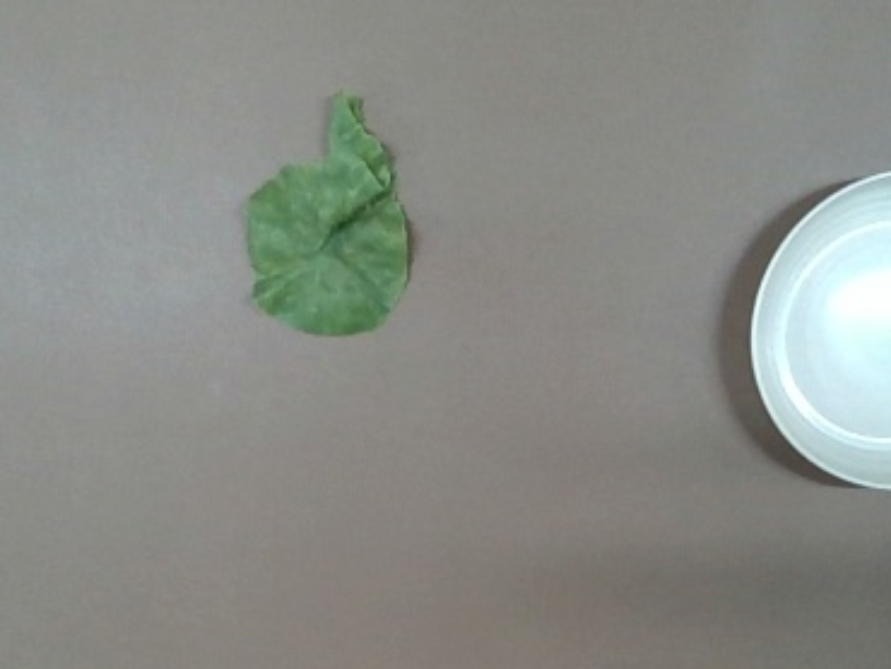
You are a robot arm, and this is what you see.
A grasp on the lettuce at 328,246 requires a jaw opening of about 101 mm.
